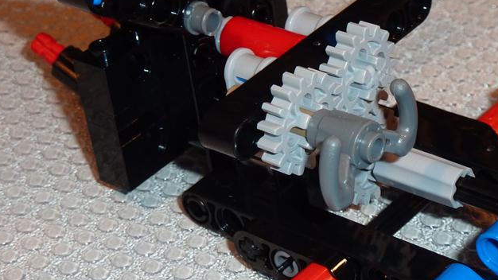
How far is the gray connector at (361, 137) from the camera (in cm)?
23.7
